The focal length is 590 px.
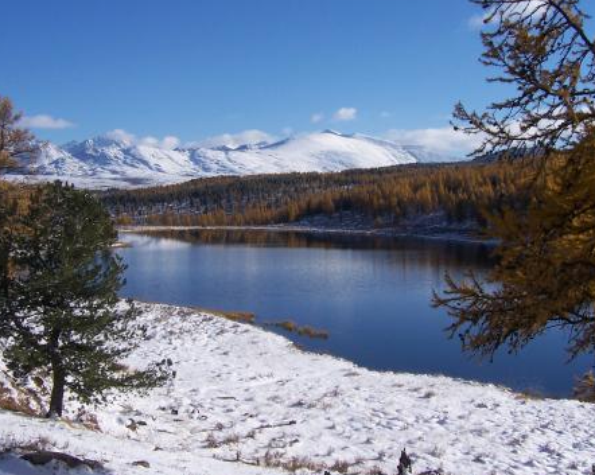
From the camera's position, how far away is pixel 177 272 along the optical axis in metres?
69.7

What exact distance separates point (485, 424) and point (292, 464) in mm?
7806

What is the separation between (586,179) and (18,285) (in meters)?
12.8

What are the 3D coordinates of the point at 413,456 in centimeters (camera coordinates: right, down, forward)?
(301, 568, 1555)

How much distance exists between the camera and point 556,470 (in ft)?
48.5

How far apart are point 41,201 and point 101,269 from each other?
2.30 meters

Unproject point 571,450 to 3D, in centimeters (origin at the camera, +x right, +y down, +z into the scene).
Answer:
(753, 584, 1660)

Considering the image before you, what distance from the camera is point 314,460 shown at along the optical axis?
15109 mm

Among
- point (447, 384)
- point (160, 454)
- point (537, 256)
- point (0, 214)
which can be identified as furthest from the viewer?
point (447, 384)

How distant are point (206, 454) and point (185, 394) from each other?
7283mm

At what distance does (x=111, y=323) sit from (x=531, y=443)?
12.1m

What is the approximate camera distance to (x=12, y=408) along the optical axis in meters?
15.1

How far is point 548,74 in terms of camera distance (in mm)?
6728

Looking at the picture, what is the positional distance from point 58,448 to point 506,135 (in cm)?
998

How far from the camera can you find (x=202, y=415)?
1905 centimetres

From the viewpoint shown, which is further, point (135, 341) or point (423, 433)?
point (135, 341)

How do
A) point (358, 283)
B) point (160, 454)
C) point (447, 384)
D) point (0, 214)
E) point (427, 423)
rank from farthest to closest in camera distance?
point (358, 283), point (447, 384), point (427, 423), point (0, 214), point (160, 454)

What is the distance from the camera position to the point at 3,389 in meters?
16.7

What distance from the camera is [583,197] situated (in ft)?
19.2

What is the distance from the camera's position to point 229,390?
22.5 meters

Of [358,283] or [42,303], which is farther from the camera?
[358,283]

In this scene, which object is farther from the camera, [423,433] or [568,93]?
[423,433]

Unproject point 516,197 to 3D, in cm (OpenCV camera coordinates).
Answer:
(267, -50, 723)
